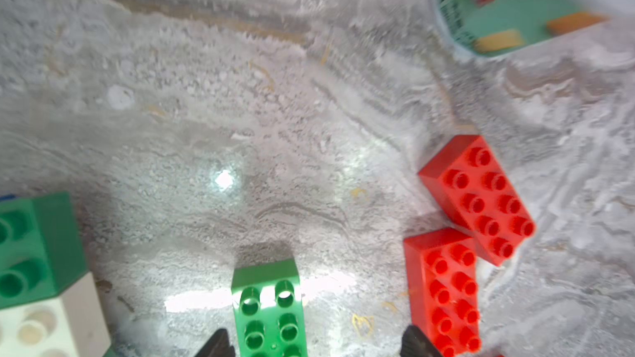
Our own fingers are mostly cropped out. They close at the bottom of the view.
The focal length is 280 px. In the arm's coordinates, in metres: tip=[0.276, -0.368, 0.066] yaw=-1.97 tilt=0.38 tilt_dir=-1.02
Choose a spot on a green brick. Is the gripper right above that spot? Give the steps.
Green brick: pixel (267, 292)
Spot straight below the gripper: (300, 282)
Gap right in the picture: about -0.015 m
Gap up in the picture: about -0.003 m
Picture right, in the arm's axes = (cos(yaw), sin(yaw)) = (cos(-1.97), sin(-1.97)) = (-0.389, -0.921)
Picture up, in the arm's axes = (-sin(yaw), cos(yaw)) = (0.921, -0.389)
Move = gap right * picture right + gap up * picture up = -0.015 * (-0.389, -0.921) + (-0.003) * (0.921, -0.389) = (0.003, 0.015) m
Goal = tip + move = (0.276, -0.368) + (0.003, 0.015) = (0.279, -0.353) m
Distance to move = sqrt(0.003^2 + 0.015^2) = 0.015 m
Lined up (within 0.02 m)? 0.015 < 0.02, so yes
